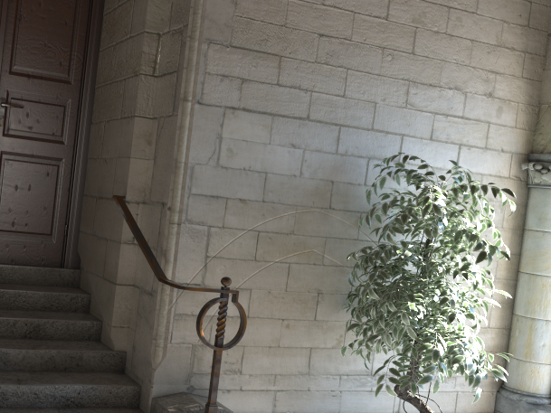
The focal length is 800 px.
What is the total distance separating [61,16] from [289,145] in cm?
160

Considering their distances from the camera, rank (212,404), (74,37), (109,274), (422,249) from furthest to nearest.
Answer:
1. (74,37)
2. (109,274)
3. (422,249)
4. (212,404)

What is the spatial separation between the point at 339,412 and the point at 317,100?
1536 millimetres

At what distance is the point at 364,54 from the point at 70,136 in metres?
1.70

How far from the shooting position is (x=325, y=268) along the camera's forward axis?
3905 millimetres

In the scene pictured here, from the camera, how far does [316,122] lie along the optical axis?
3832 mm

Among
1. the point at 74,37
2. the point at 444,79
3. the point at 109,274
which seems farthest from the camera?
the point at 74,37

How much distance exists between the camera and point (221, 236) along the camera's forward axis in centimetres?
363

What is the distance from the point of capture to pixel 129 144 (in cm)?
383

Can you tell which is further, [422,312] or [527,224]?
[527,224]

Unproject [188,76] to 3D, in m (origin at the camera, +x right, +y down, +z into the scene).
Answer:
(-0.38, -0.57, 3.52)

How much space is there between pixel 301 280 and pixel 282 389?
53 cm

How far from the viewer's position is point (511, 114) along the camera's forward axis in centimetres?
441

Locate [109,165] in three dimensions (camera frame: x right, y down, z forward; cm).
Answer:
(-85, -21, 409)

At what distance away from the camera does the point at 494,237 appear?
3.79 m

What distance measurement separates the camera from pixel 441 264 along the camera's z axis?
11.5 feet

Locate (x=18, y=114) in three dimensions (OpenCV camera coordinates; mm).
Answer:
(-1411, -509, 4313)

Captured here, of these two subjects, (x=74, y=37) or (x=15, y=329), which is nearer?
(x=15, y=329)

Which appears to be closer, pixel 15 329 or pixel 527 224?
pixel 15 329

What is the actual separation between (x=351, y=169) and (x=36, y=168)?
5.75 feet

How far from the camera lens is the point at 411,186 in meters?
4.12

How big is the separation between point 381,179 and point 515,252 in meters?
1.04

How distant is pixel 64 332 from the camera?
12.9 ft
